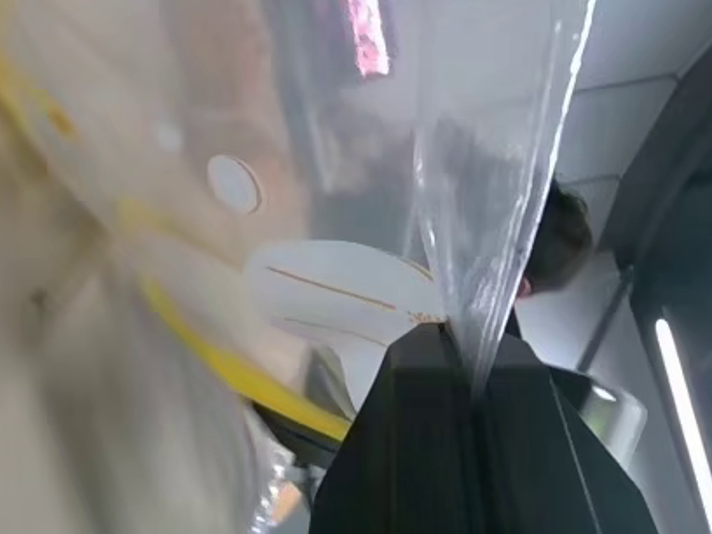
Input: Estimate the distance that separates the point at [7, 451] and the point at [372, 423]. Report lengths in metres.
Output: 0.115 m
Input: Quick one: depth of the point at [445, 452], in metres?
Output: 0.067 m
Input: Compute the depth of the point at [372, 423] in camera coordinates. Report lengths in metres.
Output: 0.072 m
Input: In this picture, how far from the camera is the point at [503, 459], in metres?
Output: 0.065 m
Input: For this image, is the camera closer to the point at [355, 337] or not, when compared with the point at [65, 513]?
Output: yes
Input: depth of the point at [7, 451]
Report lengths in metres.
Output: 0.153 m
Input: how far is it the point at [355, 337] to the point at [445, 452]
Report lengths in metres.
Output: 0.074 m
